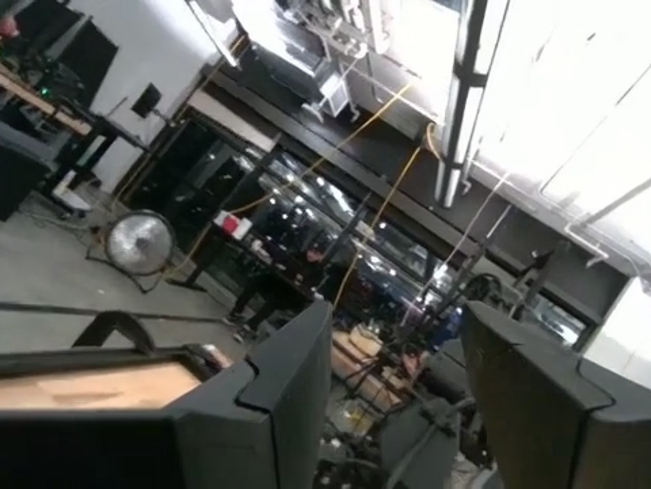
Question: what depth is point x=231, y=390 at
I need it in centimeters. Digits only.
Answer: 6.5

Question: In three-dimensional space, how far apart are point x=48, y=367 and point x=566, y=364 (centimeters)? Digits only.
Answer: 65.4

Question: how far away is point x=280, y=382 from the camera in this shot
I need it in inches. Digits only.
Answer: 2.7

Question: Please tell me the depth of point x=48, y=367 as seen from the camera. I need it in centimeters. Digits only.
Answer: 57.7

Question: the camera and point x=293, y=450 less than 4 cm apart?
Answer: Nope.

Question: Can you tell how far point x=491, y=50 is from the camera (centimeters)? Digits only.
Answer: 201.0

